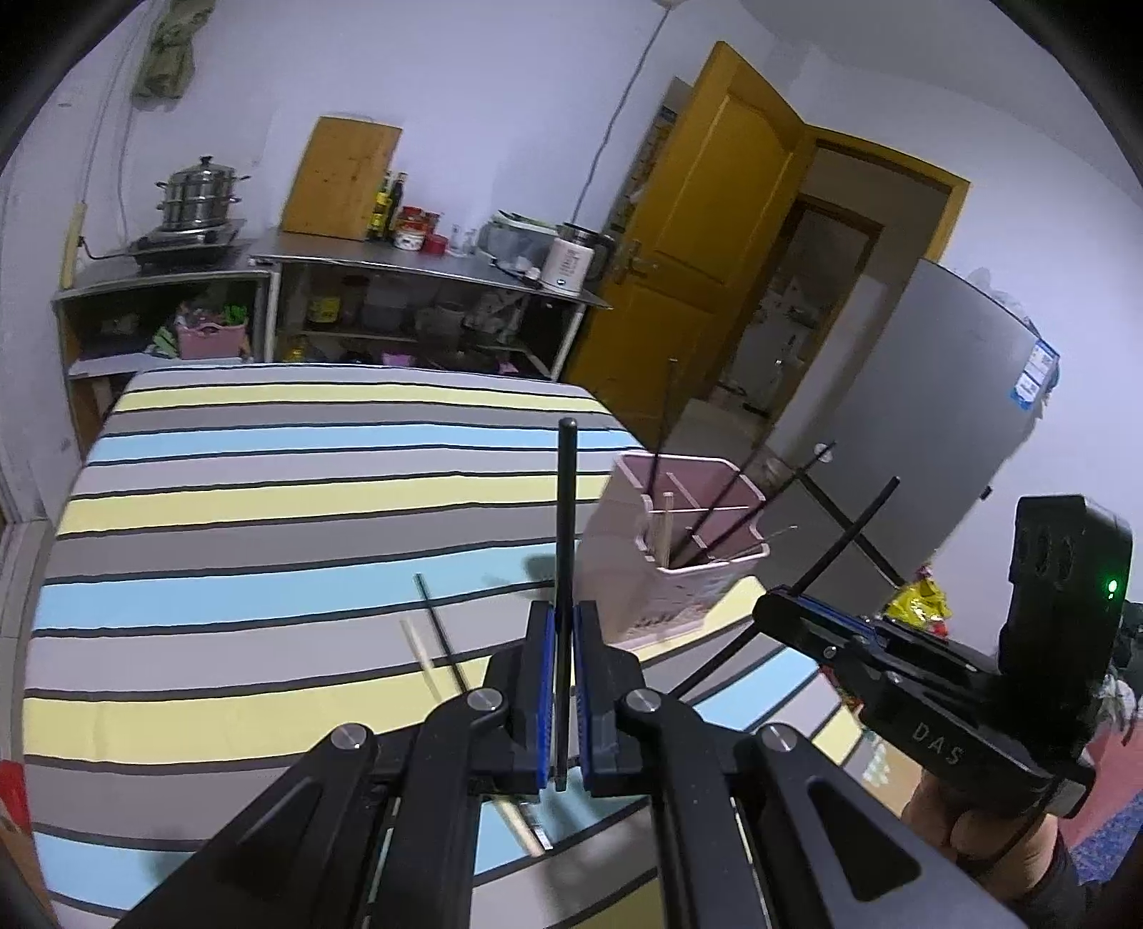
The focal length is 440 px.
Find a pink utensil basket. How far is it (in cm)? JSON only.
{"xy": [649, 601], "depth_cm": 32.2}
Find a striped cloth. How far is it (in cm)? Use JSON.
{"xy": [251, 520], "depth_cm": 31.4}
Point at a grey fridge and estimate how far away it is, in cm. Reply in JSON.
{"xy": [919, 427], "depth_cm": 86.8}
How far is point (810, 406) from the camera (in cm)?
272.5
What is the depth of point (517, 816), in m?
0.228
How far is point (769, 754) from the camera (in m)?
0.061
